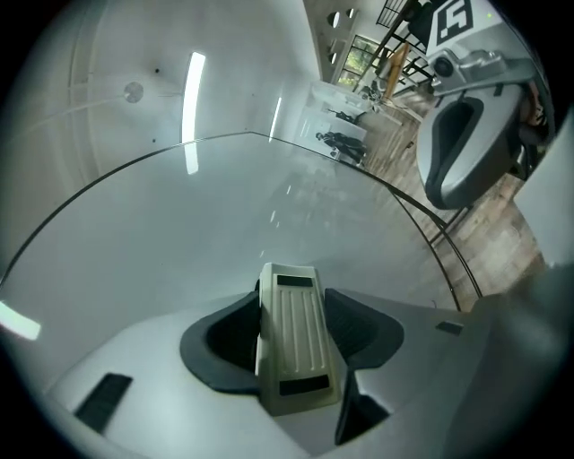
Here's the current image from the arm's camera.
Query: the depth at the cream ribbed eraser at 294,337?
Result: The distance from the camera to the cream ribbed eraser at 294,337 is 7.7 cm.
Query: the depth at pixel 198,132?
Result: The distance from the camera to pixel 198,132 is 217.3 cm.
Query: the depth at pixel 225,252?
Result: The distance from the camera to pixel 225,252 is 15.6 cm.
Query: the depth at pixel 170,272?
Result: The distance from the camera to pixel 170,272 is 11.6 cm.
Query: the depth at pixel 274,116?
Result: The distance from the camera to pixel 274,116 is 345.9 cm.
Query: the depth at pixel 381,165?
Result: The distance from the camera to pixel 381,165 is 242.2 cm.
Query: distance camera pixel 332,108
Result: The range from the camera to pixel 332,108 is 292.0 cm.
